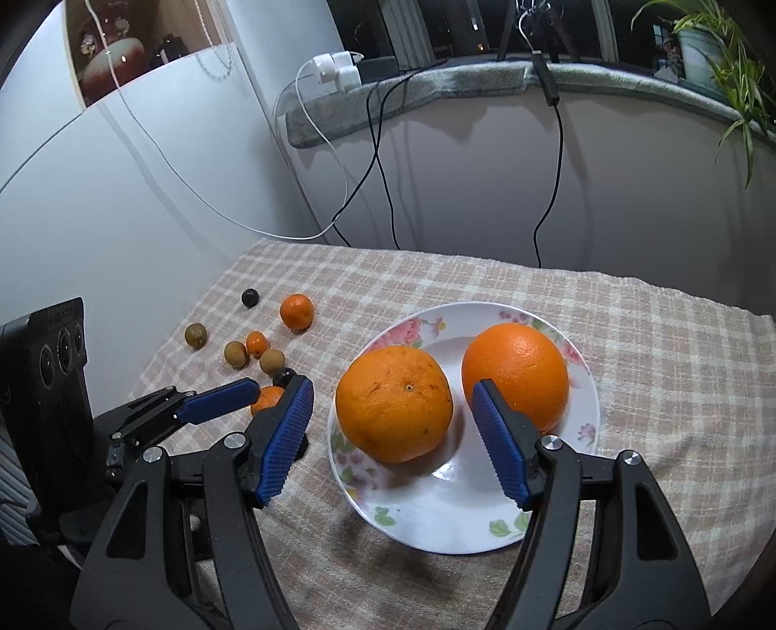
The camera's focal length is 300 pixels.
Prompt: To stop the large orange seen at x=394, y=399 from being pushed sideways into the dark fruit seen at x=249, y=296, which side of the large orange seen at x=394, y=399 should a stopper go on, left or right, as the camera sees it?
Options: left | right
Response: left

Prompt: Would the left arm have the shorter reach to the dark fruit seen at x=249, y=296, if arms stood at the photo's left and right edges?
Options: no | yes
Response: yes

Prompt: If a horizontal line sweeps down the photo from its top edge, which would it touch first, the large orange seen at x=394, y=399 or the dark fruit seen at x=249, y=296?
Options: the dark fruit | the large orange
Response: the dark fruit

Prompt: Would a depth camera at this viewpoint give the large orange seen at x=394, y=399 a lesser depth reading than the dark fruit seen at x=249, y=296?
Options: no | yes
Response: yes

